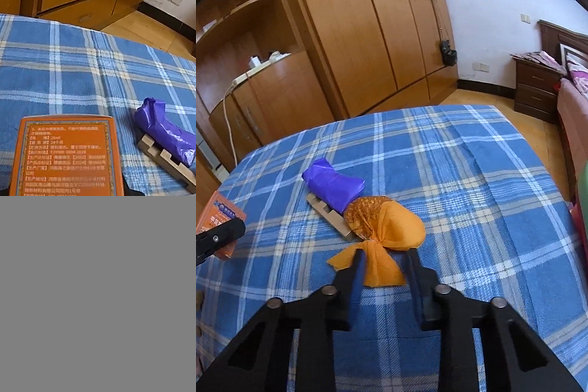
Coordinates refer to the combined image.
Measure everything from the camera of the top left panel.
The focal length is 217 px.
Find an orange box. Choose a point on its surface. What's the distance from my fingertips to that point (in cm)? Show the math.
Where the fingertips would meet: pixel (71, 173), depth ≈ 13.1 cm
Orange box: pixel (68, 165), depth ≈ 8.4 cm
Ahead = object depth - fingertip depth = 8.4 - 13.1 = -4.7 cm
Right of the fingertips ≈ -0.1 cm
Down from the fingertips ≈ -1.6 cm
Distance = √(ahead² + right² + down²) = √((-4.7)² + (-0.1)² + (-1.6)²) = 5.0 cm
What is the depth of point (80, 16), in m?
1.033
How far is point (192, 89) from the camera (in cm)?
27.7
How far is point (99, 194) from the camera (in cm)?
7.7
